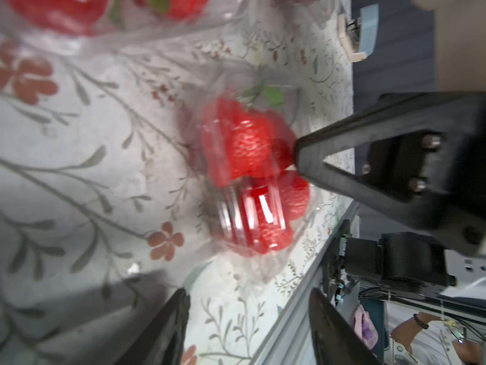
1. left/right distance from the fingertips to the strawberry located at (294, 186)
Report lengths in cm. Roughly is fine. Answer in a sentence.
It comes to 3 centimeters to the right.
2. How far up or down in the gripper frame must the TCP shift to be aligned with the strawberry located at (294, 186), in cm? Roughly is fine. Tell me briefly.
Around 3 centimeters up, I think.
